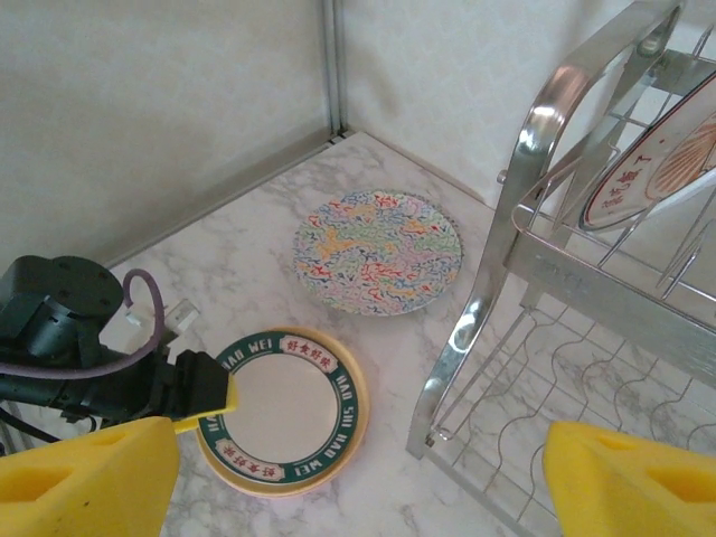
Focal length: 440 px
> Can you tell if the surface at [405, 241] is closer to the camera than the surface at [491, 395]? (Y/N)
N
> Going by depth from the camera, is the surface at [706, 341] the nearer one relative to the surface at [128, 113]? (Y/N)
Y
> Is the surface at [590, 484] nearer the camera than the surface at [668, 76], or is it the reverse?
The surface at [590, 484]
> Guess how far the surface at [46, 152] is from the lens. I need it in inches.
23.5 inches
